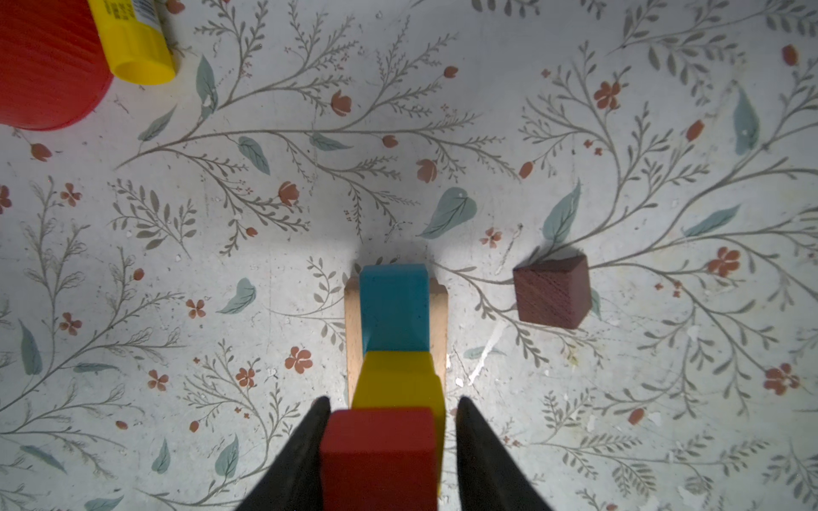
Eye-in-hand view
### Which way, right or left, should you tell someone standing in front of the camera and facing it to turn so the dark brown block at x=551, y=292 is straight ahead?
left

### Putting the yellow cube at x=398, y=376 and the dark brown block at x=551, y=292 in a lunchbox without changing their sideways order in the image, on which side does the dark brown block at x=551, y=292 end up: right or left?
right

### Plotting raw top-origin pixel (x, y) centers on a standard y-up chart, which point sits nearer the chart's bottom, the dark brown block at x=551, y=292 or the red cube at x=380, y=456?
the dark brown block

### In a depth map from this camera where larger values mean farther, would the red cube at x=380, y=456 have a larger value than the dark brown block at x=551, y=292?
no

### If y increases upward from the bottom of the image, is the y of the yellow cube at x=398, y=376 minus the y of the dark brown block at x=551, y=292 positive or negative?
negative

